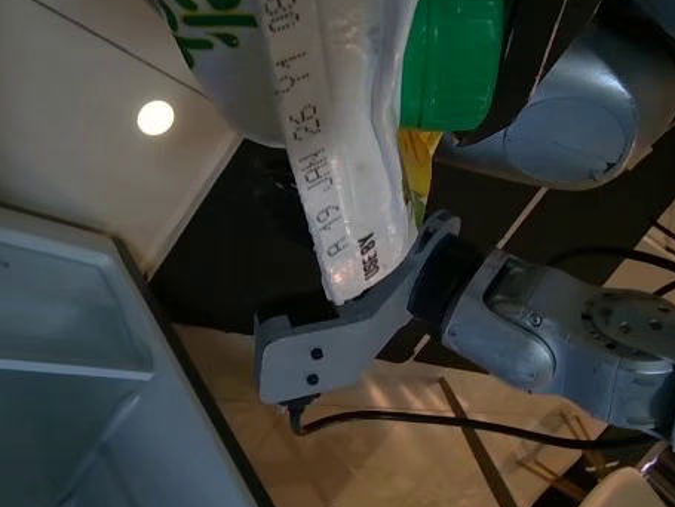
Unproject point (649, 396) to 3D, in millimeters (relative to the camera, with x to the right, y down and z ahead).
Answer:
(133, 61, 256)

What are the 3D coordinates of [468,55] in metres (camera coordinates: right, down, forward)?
(0.015, -0.023, 0.068)

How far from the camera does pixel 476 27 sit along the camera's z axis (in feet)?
0.216

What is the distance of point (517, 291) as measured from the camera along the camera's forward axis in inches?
11.69

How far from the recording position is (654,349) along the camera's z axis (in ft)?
0.837

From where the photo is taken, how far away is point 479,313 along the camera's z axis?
0.295m

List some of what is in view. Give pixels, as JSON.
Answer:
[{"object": "pouch", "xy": [313, 51]}]

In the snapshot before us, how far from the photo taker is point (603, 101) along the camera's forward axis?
314 millimetres

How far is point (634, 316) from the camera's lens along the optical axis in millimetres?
269

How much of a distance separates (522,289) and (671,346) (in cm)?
6.9

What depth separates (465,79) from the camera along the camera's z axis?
71 mm

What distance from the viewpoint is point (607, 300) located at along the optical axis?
0.929 feet

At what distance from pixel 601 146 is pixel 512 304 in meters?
0.113
